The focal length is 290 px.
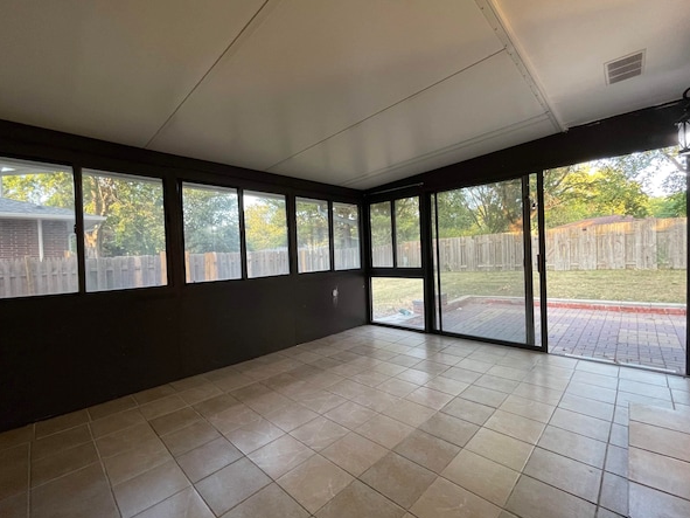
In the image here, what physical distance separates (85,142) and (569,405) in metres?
4.72

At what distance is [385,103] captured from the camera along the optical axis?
2.44m

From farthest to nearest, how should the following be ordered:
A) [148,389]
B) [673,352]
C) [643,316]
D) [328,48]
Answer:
[643,316] > [673,352] > [148,389] > [328,48]

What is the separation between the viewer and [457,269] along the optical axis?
433 centimetres

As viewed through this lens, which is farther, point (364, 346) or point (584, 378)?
point (364, 346)

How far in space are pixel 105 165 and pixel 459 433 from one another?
3.79 metres

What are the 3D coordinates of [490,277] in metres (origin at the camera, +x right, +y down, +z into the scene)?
(1.94, 0.25, 4.00)

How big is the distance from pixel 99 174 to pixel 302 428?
297 centimetres

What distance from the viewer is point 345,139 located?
3.11 m

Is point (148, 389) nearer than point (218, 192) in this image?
Yes

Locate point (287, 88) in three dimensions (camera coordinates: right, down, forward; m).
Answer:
(-0.41, -1.21, 2.09)

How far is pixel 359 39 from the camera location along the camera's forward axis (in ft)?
5.50

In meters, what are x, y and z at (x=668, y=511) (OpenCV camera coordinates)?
(1.32, 1.03, 1.24)

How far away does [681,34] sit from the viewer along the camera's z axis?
75.2 inches

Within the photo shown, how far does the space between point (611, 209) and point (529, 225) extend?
6.97 feet

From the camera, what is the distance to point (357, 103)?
94.2 inches

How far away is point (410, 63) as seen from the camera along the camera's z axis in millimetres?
1950

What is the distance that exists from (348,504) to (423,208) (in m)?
3.93

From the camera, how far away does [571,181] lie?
15.5 ft

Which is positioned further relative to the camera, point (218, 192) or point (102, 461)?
point (218, 192)

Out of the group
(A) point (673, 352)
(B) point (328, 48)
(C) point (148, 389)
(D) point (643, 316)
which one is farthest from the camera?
(D) point (643, 316)

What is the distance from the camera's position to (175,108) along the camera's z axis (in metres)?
2.23

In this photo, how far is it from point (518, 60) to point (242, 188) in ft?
10.0
